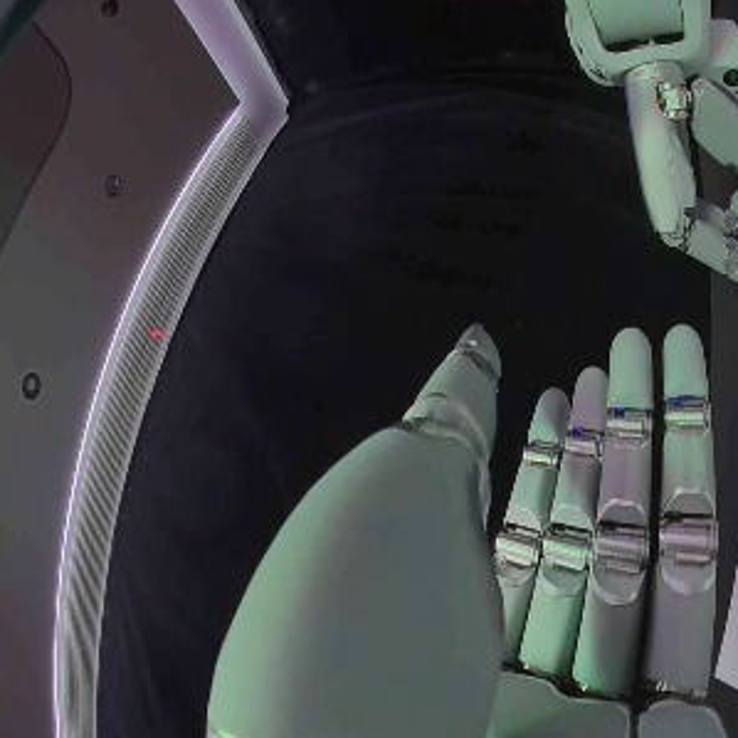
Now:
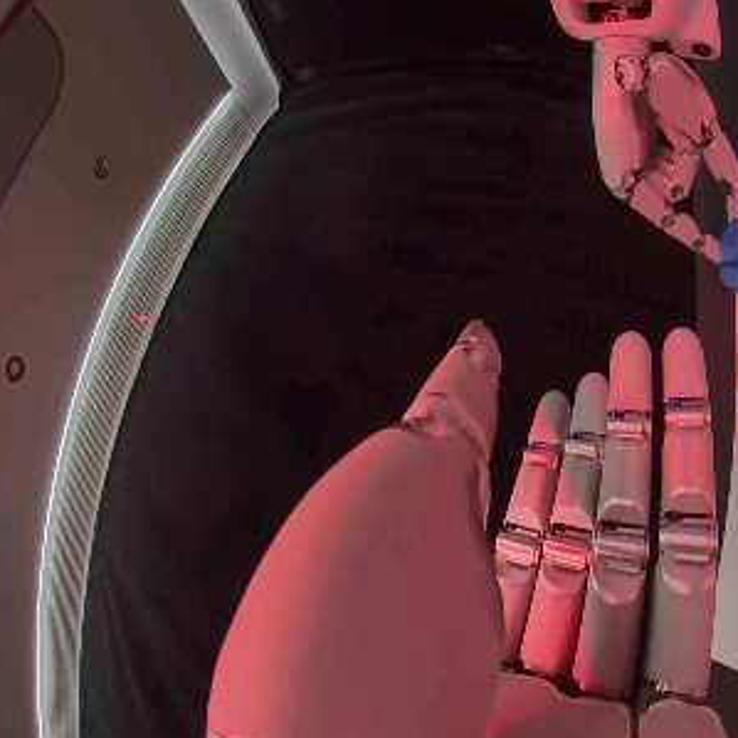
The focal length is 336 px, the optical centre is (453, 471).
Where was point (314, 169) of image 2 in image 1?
[324, 179]
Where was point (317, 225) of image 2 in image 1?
[327, 237]
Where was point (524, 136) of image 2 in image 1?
[533, 142]
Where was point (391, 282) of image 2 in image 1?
[402, 294]
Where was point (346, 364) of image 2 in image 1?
[359, 377]
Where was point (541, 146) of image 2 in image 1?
[551, 151]
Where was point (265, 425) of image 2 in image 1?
[279, 438]
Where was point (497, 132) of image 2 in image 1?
[506, 137]
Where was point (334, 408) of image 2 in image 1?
[347, 421]
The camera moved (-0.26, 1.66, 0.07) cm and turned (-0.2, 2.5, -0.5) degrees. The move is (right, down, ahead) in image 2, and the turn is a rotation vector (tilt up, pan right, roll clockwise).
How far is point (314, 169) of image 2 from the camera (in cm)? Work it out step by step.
In image 1: (324, 179)
Lens distortion: too large to triangulate
Depth ≈ 88.8 cm
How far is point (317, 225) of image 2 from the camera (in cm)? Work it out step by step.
In image 1: (327, 237)
Lens distortion: too large to triangulate
Depth ≈ 80.6 cm
